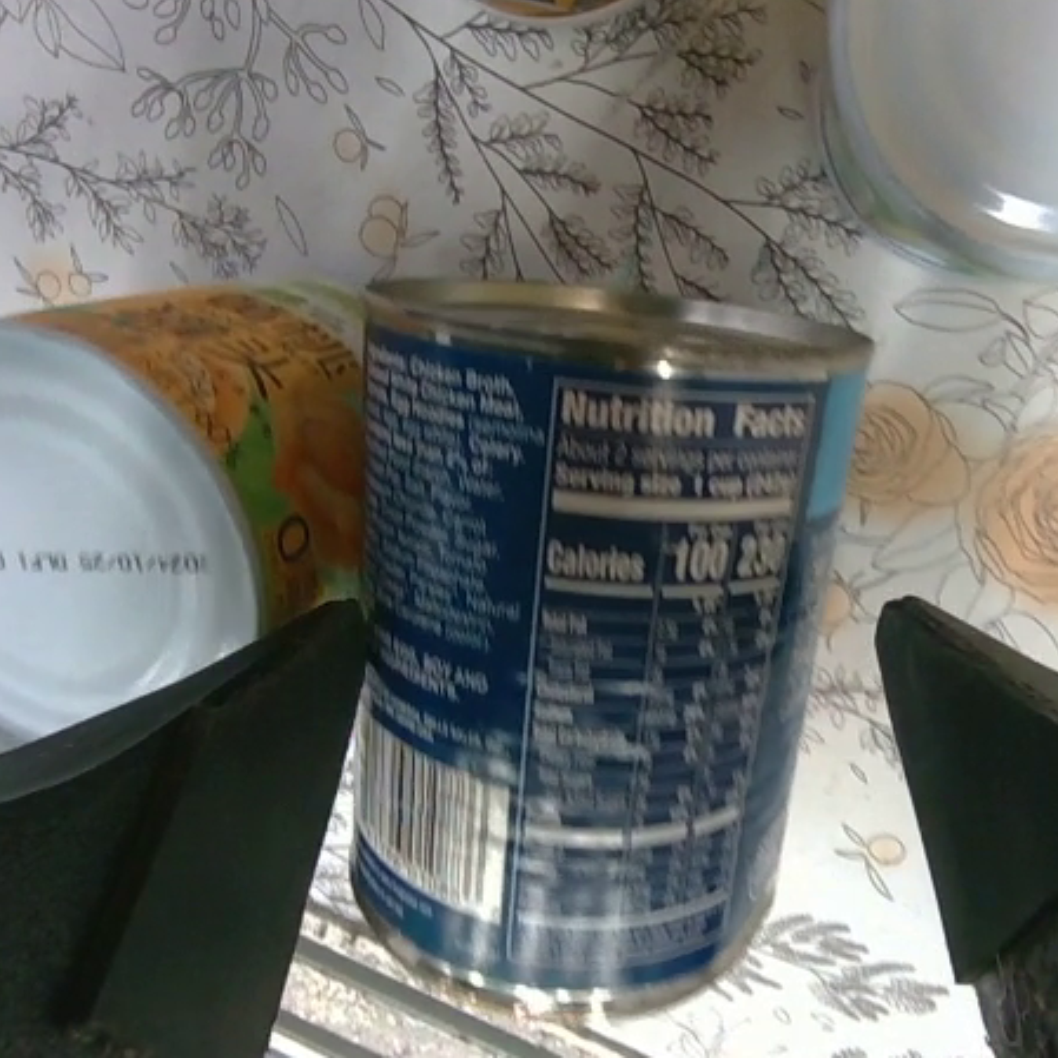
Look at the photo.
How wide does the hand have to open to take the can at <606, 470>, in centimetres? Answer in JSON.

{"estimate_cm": 7.2}

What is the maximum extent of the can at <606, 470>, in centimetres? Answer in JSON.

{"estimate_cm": 13.7}

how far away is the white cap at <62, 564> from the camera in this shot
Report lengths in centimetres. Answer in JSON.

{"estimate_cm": 13.9}

